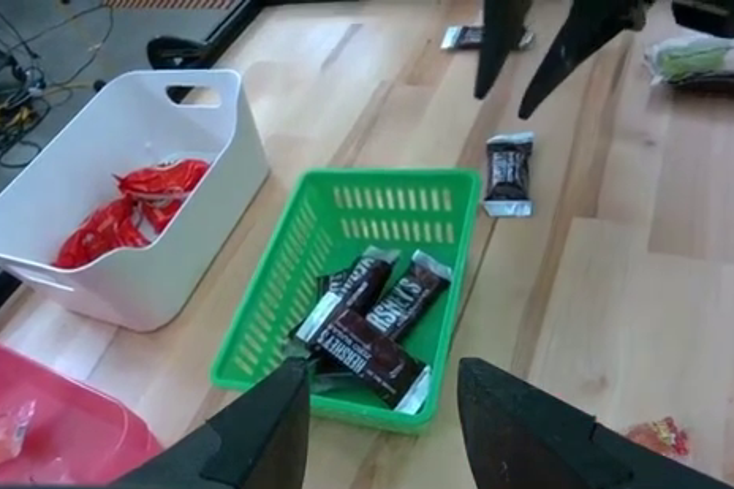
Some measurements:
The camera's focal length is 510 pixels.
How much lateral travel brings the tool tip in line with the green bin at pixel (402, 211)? Right 1.1 inches
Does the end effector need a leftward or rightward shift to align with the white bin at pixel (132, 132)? Left
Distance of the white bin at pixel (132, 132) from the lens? About 17.6 inches
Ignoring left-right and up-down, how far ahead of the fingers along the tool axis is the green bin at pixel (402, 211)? About 8.7 inches
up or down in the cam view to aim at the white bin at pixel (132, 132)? Up
